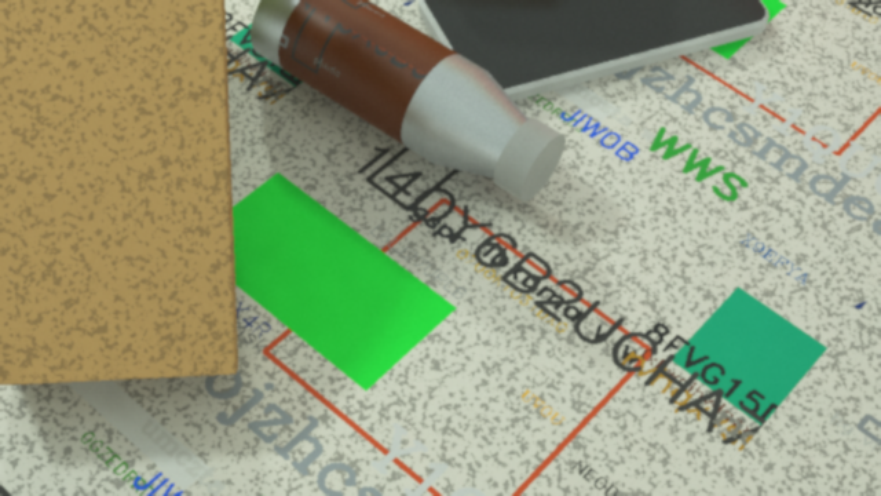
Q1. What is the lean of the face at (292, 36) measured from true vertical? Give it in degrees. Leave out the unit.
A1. 31

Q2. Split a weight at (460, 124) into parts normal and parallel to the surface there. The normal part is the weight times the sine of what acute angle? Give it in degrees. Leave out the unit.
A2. 42

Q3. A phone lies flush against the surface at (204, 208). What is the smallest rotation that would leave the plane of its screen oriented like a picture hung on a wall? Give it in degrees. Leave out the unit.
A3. 55

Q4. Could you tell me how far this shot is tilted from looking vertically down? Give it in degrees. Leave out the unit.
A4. 37

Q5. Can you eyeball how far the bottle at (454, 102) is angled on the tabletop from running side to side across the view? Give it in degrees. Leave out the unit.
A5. 37

